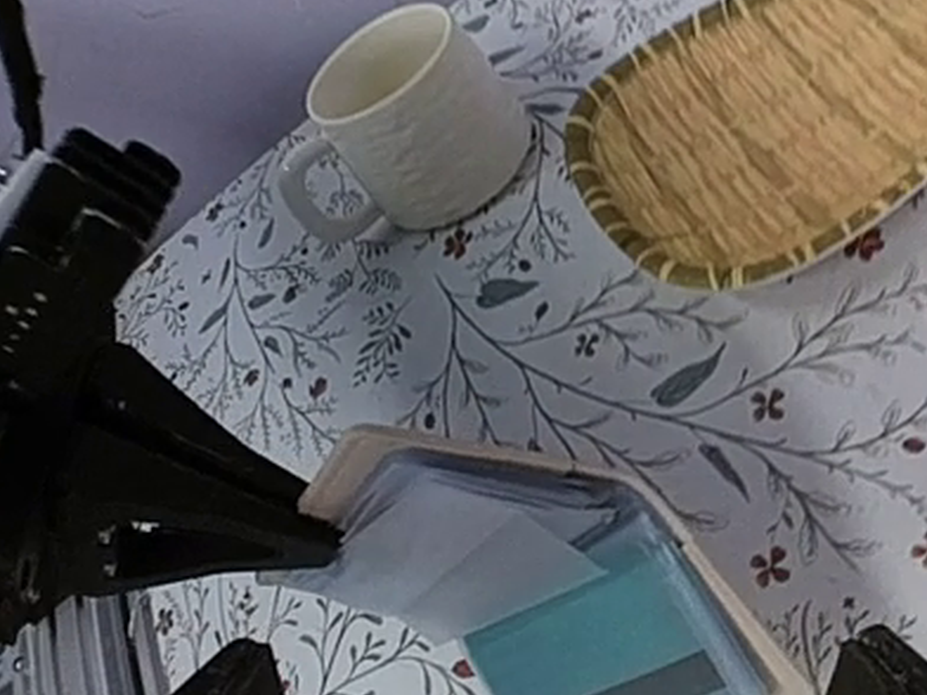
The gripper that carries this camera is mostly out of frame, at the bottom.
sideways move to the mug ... Left 6.5 cm
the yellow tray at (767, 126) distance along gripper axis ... 29.5 cm
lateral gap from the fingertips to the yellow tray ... Right 10.2 cm
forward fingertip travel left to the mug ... 31.2 cm
